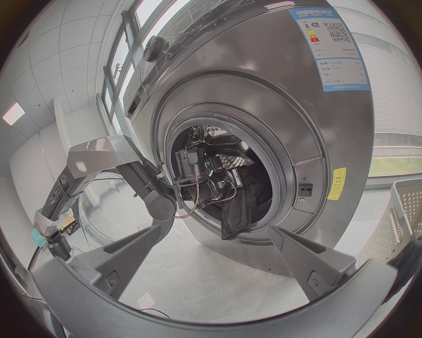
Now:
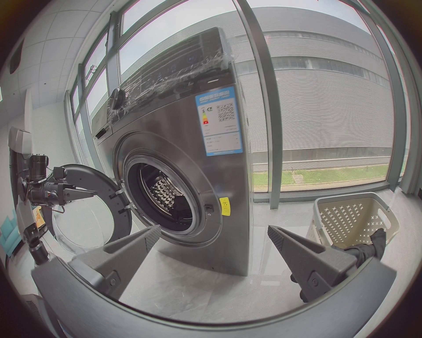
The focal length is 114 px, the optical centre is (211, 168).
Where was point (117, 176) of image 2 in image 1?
[157, 156]
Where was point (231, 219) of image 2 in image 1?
[335, 206]
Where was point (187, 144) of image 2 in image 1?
[285, 73]
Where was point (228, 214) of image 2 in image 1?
[336, 197]
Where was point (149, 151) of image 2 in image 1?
[207, 103]
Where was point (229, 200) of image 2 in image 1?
[346, 173]
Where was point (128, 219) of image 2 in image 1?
[171, 208]
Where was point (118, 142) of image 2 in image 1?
[157, 107]
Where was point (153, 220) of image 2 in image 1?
[203, 210]
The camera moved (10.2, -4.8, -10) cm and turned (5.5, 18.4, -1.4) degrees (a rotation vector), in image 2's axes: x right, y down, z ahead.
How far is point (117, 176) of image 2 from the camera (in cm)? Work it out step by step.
Match in image 1: (157, 156)
Lens distortion: too large to triangulate
Depth ~ 39.5 cm
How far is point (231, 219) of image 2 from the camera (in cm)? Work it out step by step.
Match in image 1: (335, 206)
Lens distortion: too large to triangulate
Depth ~ 26.9 cm
